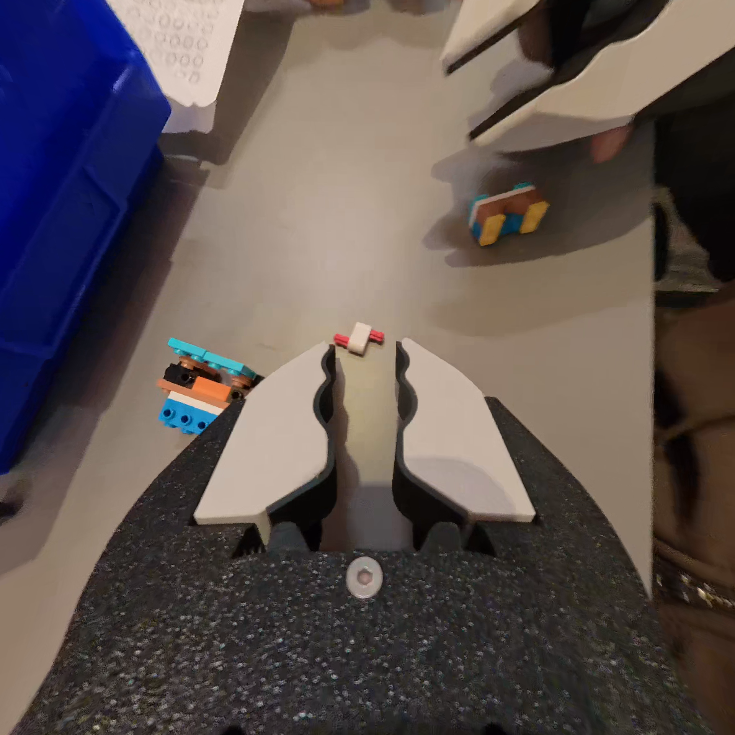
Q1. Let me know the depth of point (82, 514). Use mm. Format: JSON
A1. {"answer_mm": 139}

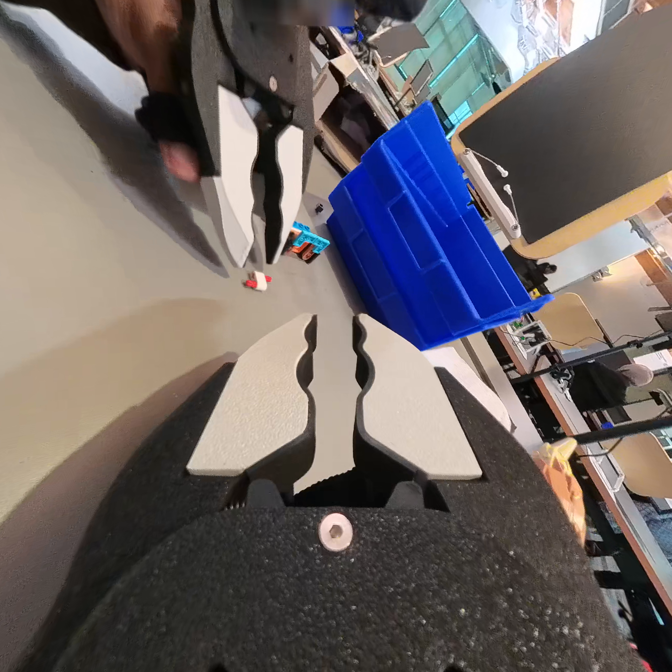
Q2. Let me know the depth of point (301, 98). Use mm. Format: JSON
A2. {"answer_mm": 181}

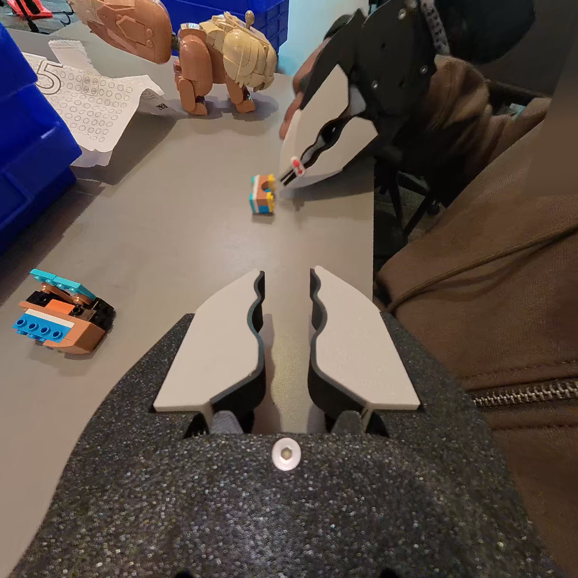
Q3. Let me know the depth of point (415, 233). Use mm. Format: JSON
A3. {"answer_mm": 1256}

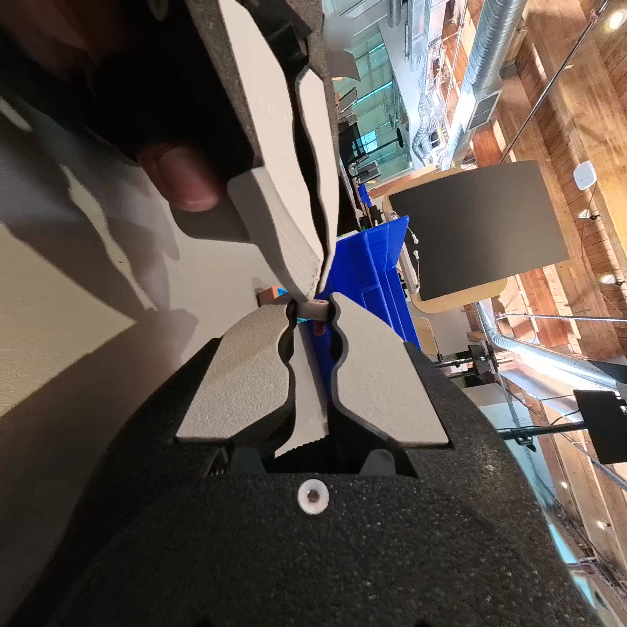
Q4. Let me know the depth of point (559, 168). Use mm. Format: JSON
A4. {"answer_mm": 3726}

